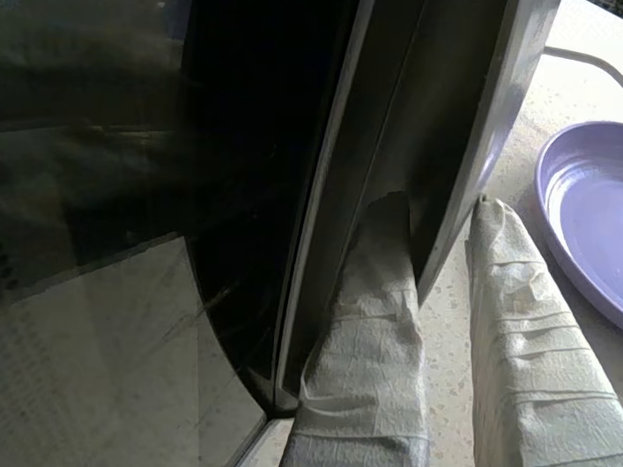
Q: For this photo, is the point at [589, 74] or the point at [598, 157] closer to the camera?
A: point at [598, 157]
Q: how far away is the point at [447, 377] from the camera in this shot
I need it in cm. No need to be exact. Number only.
A: 28
Q: Need depth of the point at [542, 164] from the camera. I need it in cm. No need to be exact. Number only.
A: 36
Q: Distance, the point at [557, 241] to the point at [621, 113]? I need it in cm. No need to be exact. Number only.
A: 22
Q: How far does the camera sit from the point at [557, 241]? I need it in cm. No need to be exact. Number only.
A: 32
